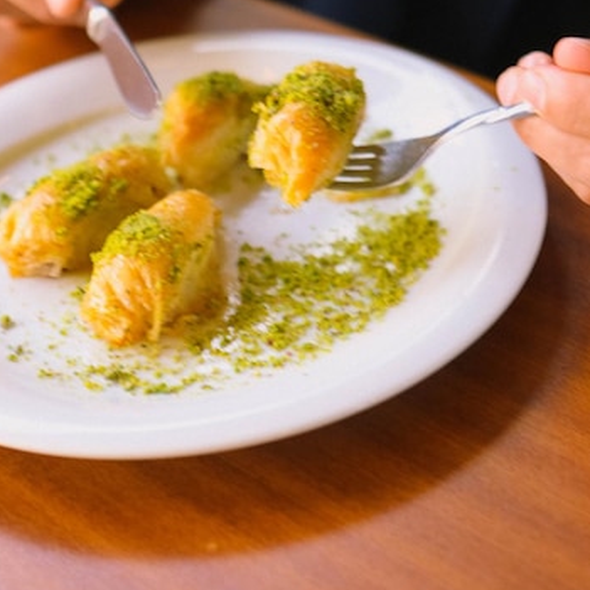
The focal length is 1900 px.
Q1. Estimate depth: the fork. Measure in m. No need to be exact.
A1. around 0.75 m

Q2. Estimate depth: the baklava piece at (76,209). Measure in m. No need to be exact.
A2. around 0.73 m

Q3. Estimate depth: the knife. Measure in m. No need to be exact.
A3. around 0.82 m

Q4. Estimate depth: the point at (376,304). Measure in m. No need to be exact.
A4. around 0.70 m

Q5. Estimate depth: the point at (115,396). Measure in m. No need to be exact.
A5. around 0.67 m

